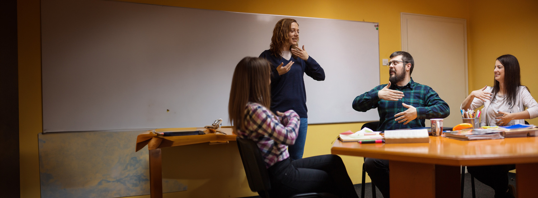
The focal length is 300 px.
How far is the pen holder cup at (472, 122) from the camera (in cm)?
191.6
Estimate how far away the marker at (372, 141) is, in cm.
149.3
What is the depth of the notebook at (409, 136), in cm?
147.5
